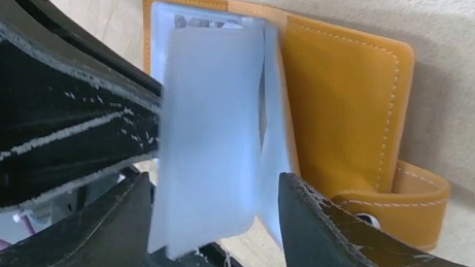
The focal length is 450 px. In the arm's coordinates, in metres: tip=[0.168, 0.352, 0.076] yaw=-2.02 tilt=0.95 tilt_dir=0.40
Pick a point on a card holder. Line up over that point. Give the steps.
Card holder: at (349, 65)
Going straight down, the gripper lands at: (281, 160)
Gap right in the picture ~ 0.022 m
Gap up in the picture ~ 0.038 m
Picture right, in the arm's axes = (cos(yaw), sin(yaw)) = (cos(-2.02), sin(-2.02)) = (-0.434, -0.901)
Picture up, in the arm's axes = (-sin(yaw), cos(yaw)) = (0.901, -0.434)
Move = gap right * picture right + gap up * picture up = 0.022 * (-0.434, -0.901) + 0.038 * (0.901, -0.434) = (0.025, -0.036) m
New position = tip + move = (0.168, 0.352) + (0.025, -0.036) = (0.193, 0.316) m
Length of the move = sqrt(0.025**2 + (-0.036)**2) = 0.044 m
Lined up before the move (within 0.02 m)? 0.044 >= 0.02, so no
